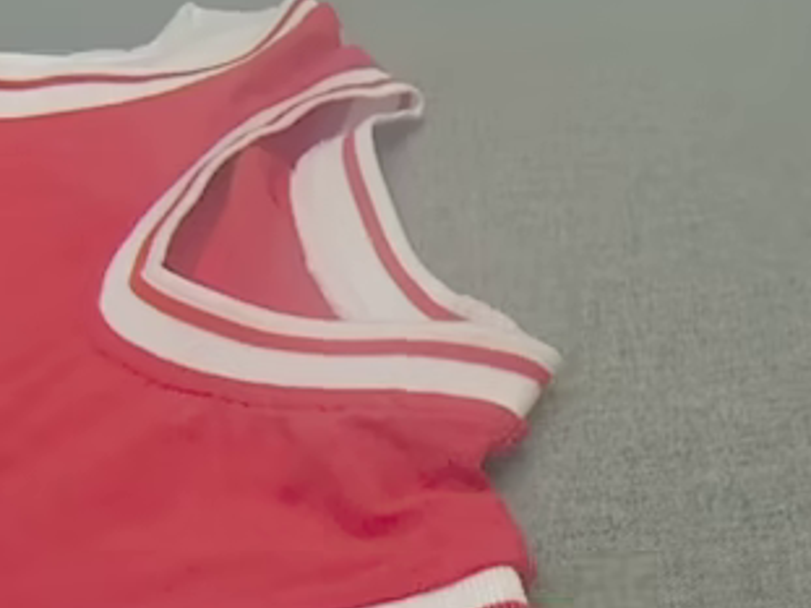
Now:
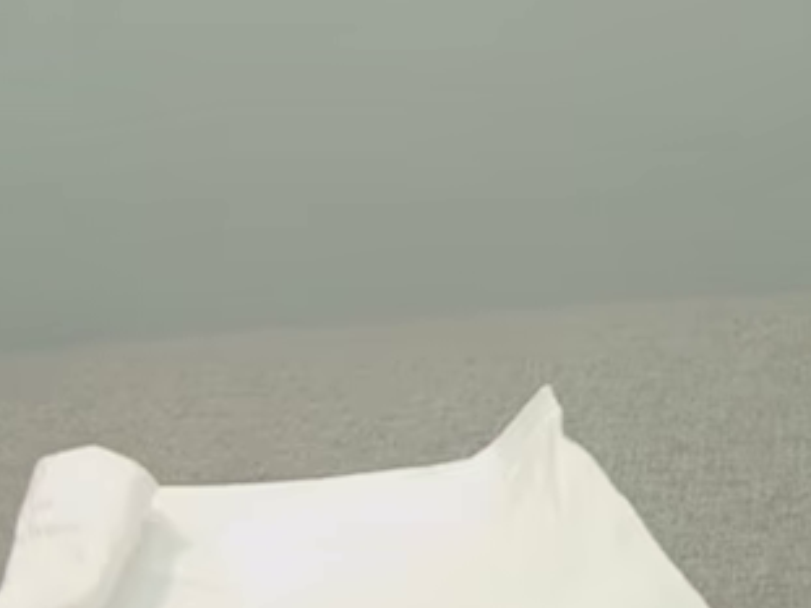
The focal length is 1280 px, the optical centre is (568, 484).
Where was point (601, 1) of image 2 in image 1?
out of view
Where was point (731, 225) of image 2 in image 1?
out of view
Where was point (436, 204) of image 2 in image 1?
out of view
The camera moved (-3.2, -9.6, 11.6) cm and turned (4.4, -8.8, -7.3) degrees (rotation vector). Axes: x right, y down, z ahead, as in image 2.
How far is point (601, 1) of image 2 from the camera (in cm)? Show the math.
Match in image 1: out of view, so can't triangulate
Estimated depth ~ 54.5 cm
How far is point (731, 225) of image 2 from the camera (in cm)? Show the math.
Match in image 1: out of view, so can't triangulate
Estimated depth ~ 59.7 cm
